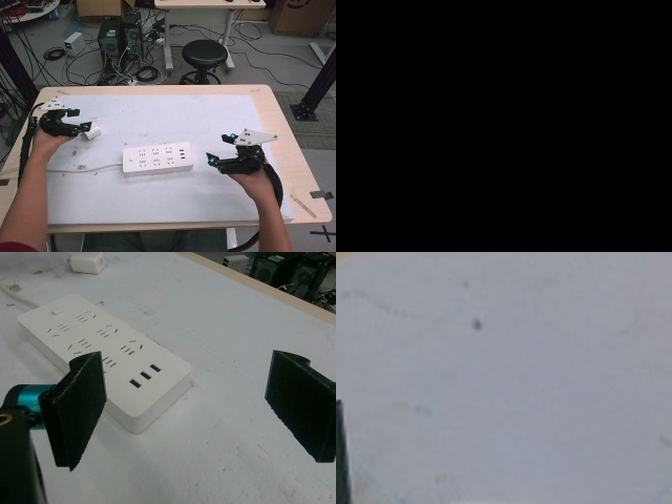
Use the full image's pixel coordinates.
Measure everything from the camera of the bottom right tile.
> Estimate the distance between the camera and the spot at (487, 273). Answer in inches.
11.4 inches.
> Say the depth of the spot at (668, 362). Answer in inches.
9.5 inches.
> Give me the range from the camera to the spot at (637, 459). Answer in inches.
8.0 inches.
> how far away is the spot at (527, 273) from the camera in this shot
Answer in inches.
11.4 inches.
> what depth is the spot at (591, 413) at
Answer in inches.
8.6 inches.
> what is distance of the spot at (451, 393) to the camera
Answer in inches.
8.9 inches.
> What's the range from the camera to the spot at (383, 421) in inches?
8.4 inches.
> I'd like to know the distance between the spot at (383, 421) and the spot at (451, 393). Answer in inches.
1.2 inches.
